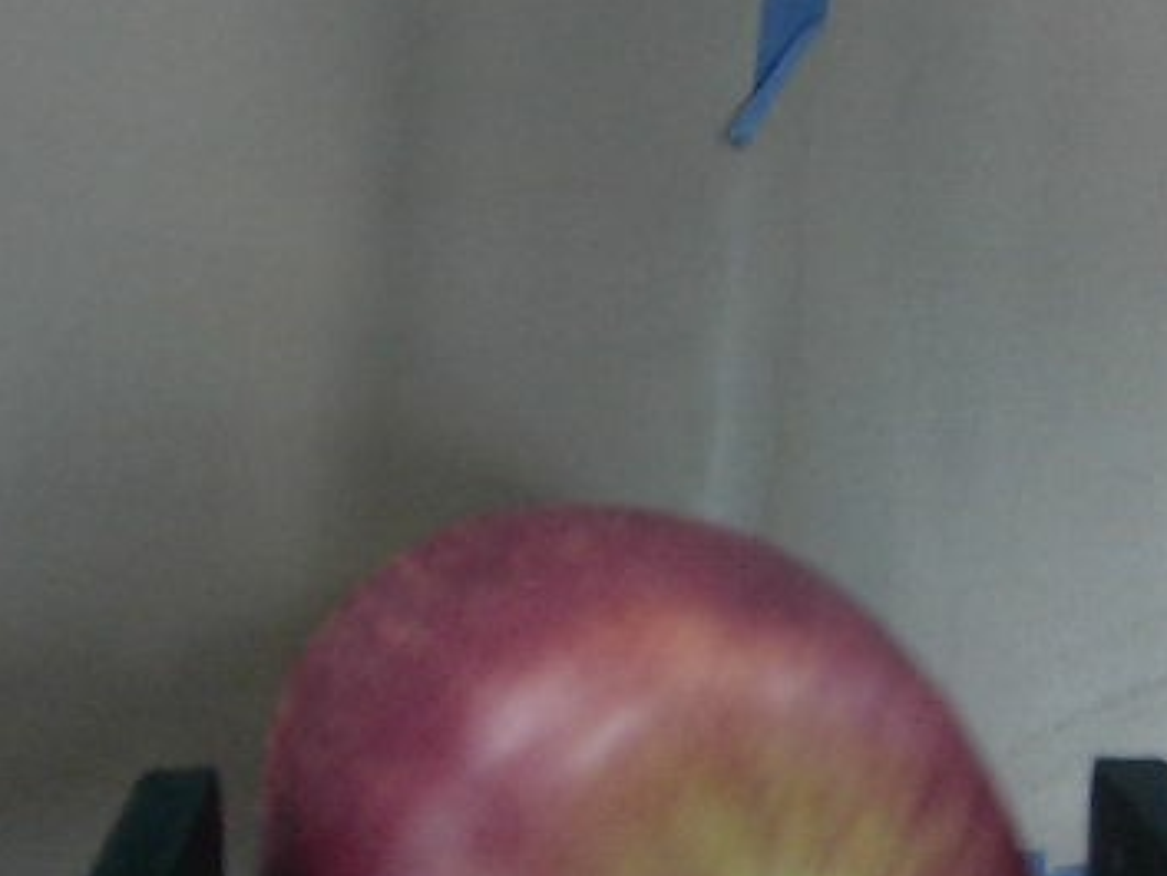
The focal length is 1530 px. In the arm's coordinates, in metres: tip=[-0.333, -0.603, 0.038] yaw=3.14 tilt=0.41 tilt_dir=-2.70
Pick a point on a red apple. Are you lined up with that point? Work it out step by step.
Red apple: pixel (609, 781)
Going straight down, the gripper lands at: (646, 806)
Error right in the picture ~ -0.006 m
Error up in the picture ~ 0.005 m
Picture right, in the arm's axes = (cos(yaw), sin(yaw)) = (cos(3.14), sin(3.14)) = (-1.000, 0.002)
Picture up, in the arm's axes = (-sin(yaw), cos(yaw)) = (-0.002, -1.000)
Move = error right * picture right + error up * picture up = -0.006 * (-1.000, 0.002) + 0.005 * (-0.002, -1.000) = (0.006, -0.005) m
New position = tip + move = (-0.333, -0.603) + (0.006, -0.005) = (-0.327, -0.608) m
Length of the move = sqrt(0.006**2 + (-0.005)**2) = 0.008 m
Lined up (within 0.02 m)? 0.008 < 0.02, so yes
